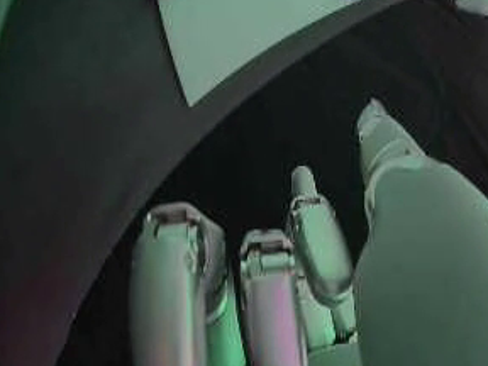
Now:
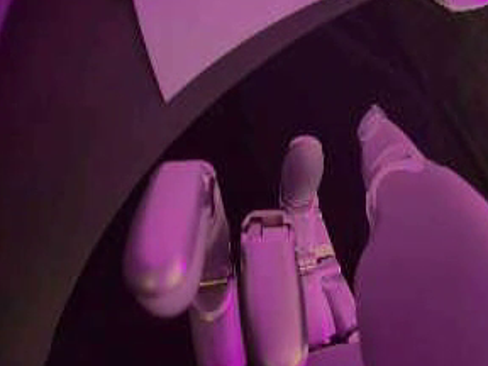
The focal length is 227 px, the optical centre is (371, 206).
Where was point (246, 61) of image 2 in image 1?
[267, 68]
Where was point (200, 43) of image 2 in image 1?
[226, 50]
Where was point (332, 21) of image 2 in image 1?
[349, 28]
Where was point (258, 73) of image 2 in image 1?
[278, 79]
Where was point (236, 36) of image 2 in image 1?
[259, 44]
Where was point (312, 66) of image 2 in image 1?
[330, 73]
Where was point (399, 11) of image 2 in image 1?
[413, 17]
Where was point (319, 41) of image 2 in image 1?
[336, 48]
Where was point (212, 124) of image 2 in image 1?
[235, 127]
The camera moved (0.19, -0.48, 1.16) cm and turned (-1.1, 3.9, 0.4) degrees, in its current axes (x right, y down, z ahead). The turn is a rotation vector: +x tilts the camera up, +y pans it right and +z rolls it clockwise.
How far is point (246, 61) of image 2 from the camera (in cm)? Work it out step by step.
In image 1: (267, 68)
Lens distortion: too large to triangulate
Depth by eye ≈ 26.5 cm
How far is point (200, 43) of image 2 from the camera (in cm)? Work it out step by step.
In image 1: (226, 50)
Lens distortion: too large to triangulate
Depth by eye ≈ 15.1 cm
